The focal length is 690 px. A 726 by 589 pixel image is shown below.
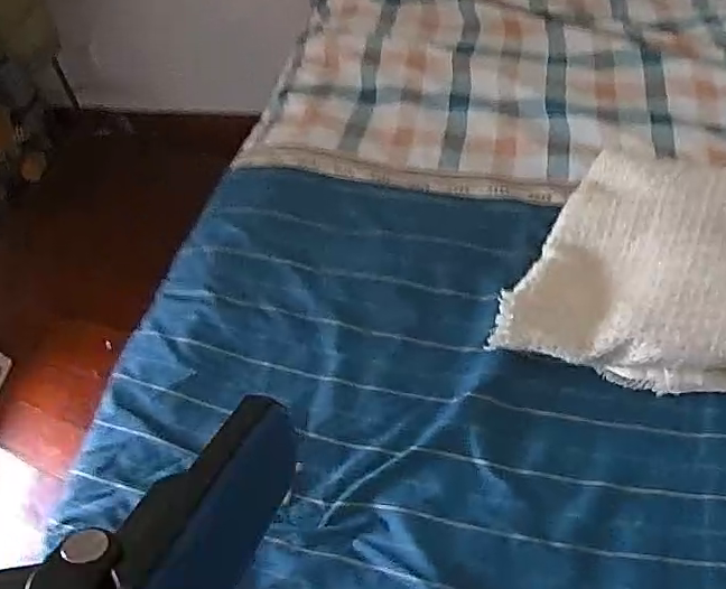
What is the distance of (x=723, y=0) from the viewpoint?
87.3 centimetres

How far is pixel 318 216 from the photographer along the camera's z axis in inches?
32.64

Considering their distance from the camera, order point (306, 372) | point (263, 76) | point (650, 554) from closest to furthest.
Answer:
1. point (650, 554)
2. point (306, 372)
3. point (263, 76)

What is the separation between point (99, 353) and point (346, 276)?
0.832 metres

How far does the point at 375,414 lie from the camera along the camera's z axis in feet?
2.201

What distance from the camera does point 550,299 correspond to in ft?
2.169

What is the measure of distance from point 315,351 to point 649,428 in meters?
0.346

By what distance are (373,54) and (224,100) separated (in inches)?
27.82

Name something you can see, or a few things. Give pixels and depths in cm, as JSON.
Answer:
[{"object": "cream knit garment", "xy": [673, 292], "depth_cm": 62.6}, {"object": "checked sheet", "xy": [617, 68], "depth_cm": 85.8}]

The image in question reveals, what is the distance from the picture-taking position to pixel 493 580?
0.551 m

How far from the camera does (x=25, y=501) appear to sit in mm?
1225

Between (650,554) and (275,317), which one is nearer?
(650,554)

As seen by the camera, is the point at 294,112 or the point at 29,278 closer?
the point at 294,112

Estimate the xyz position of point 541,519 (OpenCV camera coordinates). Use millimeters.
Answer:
(147, 202, 571)

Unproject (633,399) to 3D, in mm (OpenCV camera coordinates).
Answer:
(250, 104, 608)

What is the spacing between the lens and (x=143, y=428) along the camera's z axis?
70.9 centimetres

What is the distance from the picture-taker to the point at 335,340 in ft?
2.389

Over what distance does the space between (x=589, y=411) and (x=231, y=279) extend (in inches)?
16.87
